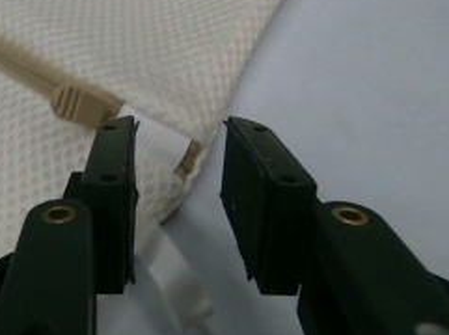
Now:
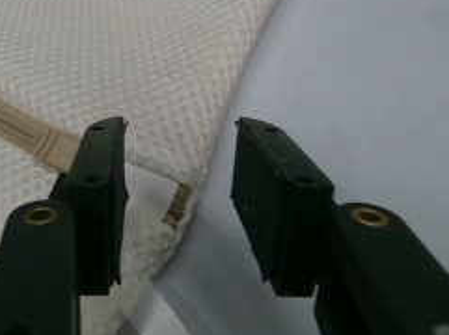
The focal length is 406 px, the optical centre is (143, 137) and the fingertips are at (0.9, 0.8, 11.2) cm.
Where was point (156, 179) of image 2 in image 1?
[170, 134]
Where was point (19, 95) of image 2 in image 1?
[42, 46]
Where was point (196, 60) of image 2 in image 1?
[214, 30]
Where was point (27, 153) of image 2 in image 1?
[46, 99]
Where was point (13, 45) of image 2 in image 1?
out of view
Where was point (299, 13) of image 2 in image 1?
out of view
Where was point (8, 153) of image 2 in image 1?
[28, 98]
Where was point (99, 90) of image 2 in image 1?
[120, 48]
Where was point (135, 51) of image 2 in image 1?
[156, 16]
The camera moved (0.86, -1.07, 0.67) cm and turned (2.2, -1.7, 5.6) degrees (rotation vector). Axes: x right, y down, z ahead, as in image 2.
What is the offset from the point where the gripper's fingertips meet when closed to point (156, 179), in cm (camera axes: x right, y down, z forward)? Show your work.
Same point in image 1: (170, 134)
Lens distortion: small
Corrected for the turn = (170, 134) rotated by (-2.2, 1.7, -5.6) degrees = (182, 146)
Disparity in y = 146 − 179 = -33 px
Pixels from centre = 146 − 137 = 9 px
Depth = (focal length × move down − pixels from centre × move ahead) / disparity = (406 × (-1.07) − 9 × 0.67) / (-33) = (-434.42 − 6.03) / (-33) = -440.45 / (-33) = 13.3 cm
Right of the camera = (x − centre x) × depth / focal length = (156 − 143) × 13.3 / 406 = 0.4 cm
Down from the camera = (y − centre y) × depth / focal length = (179 − 137) × 13.3 / 406 = 1.4 cm
Offset = (right, down, depth) − fingertips = (0.4, 1.4, 13.3) − (0.9, 0.8, 11.2) = (-0.5, 0.6, 2.1) cm
Between the fingers? no
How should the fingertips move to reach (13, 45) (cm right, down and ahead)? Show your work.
Same point in image 1: out of view, so can't triangulate
Depth by eye ≈ 18.2 cm
Right of the camera = (x − centre x) × depth / focal length = (13 − 143) × 18.2 / 406 = -5.8 cm
Down from the camera = (y − centre y) × depth / focal length = (45 − 137) × 18.2 / 406 = -4.1 cm
Offset = (right, down, depth) − fingertips = (-5.8, -4.1, 18.2) − (0.9, 0.8, 11.2) = (-6.7, -4.9, 7.0) cm
Between the fingers? no
